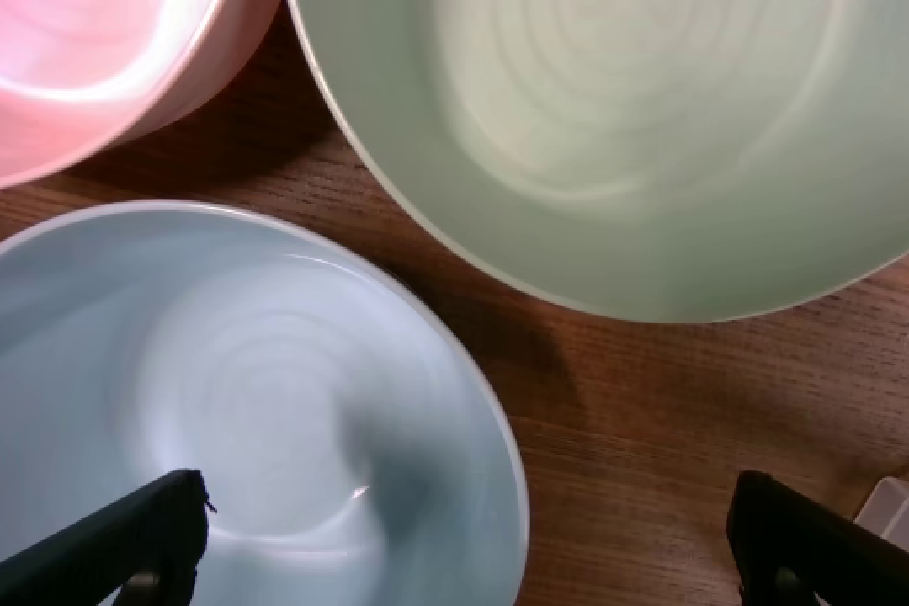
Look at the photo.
Relative to the gripper's current aim, how far over and up or down is the pale pink bowl near <63, 74>?
Answer:
Left: 94 mm; up: 65 mm.
